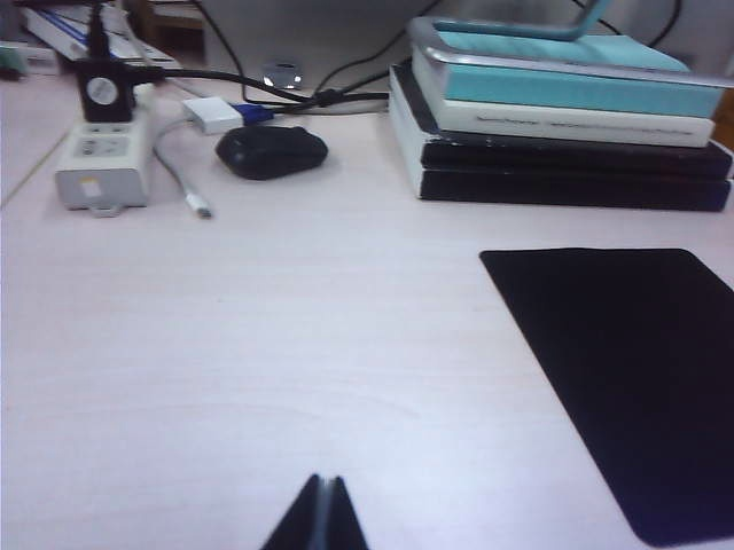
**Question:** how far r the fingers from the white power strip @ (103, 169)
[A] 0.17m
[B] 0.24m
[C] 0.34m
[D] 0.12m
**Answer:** C

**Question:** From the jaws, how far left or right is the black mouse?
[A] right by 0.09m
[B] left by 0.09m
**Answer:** B

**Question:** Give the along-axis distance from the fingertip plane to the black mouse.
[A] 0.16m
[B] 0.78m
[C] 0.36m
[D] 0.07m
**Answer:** C

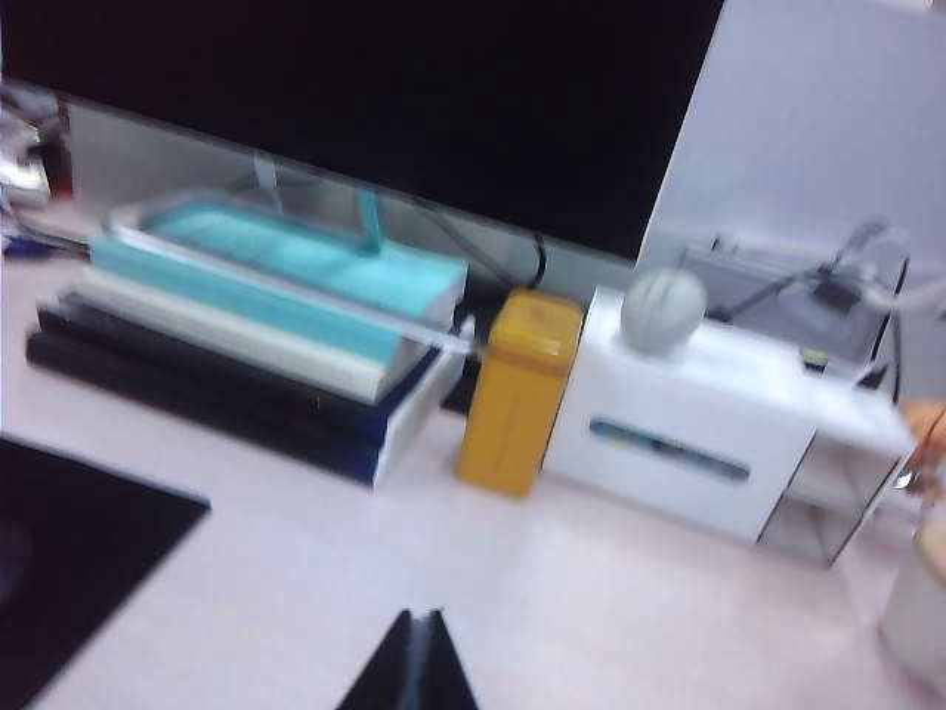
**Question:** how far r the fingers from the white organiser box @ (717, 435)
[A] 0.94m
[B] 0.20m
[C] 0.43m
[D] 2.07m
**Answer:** C

